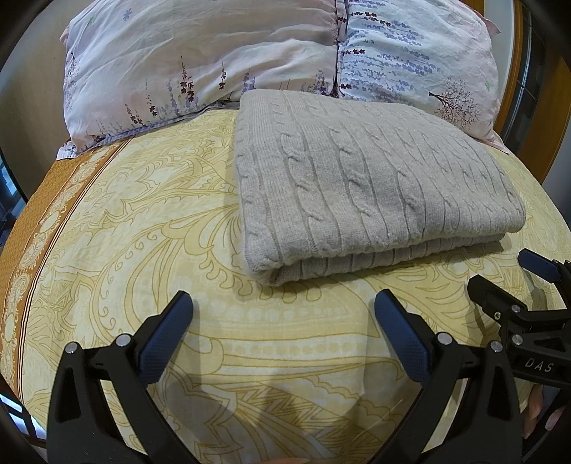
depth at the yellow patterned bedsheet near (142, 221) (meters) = 0.146
